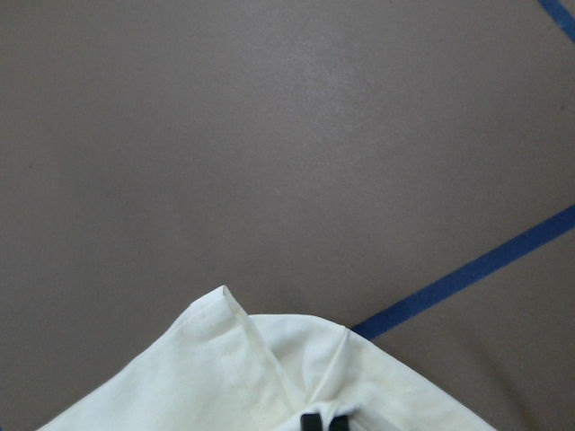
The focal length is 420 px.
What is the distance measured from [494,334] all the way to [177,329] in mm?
160

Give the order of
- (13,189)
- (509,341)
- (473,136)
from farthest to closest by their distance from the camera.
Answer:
(13,189) → (473,136) → (509,341)

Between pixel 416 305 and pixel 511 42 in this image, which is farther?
pixel 511 42

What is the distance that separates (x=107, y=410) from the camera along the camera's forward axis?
212 millimetres

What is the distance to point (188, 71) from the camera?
268 mm

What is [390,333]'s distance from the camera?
21.3cm

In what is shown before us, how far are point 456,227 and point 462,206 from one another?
0.039 feet

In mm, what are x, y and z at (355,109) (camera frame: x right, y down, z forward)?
(39, -61, 245)

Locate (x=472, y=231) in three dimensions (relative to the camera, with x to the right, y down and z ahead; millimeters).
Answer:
(97, 9, 219)

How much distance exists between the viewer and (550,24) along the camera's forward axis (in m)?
0.24

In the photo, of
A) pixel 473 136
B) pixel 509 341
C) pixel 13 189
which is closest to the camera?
pixel 509 341

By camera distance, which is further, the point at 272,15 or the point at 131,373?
the point at 272,15

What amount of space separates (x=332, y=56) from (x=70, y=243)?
197 millimetres

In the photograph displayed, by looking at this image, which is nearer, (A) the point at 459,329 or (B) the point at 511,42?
(A) the point at 459,329

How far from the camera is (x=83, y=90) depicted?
0.28 m

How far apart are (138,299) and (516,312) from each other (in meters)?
0.20

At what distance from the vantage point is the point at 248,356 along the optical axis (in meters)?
0.20

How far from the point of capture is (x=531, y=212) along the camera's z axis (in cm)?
21.7

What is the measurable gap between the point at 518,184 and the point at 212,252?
171mm

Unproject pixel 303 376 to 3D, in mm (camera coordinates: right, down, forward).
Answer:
(7, 75, 191)

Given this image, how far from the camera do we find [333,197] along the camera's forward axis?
234 millimetres

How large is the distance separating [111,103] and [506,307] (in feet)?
0.86

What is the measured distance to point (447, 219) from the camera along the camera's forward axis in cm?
22.2
